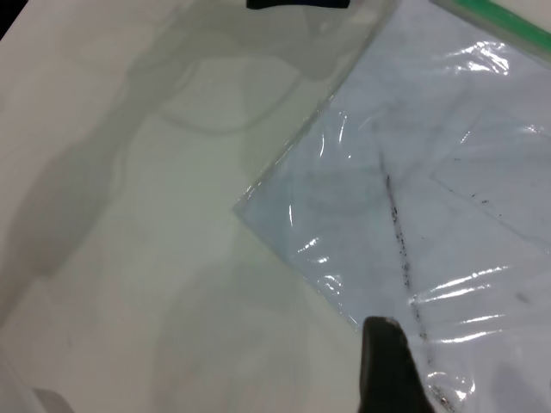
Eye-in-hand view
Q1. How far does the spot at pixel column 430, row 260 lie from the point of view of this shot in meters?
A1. 0.345 m

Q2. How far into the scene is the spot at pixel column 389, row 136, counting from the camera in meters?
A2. 0.387 m

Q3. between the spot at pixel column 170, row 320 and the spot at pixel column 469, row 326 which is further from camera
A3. the spot at pixel column 170, row 320

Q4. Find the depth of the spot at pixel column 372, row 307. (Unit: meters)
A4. 0.353 m

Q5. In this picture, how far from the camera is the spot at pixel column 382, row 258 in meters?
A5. 0.361 m

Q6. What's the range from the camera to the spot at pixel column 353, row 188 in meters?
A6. 0.387 m

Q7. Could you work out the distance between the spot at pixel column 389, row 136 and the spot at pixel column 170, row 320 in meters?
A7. 0.227 m

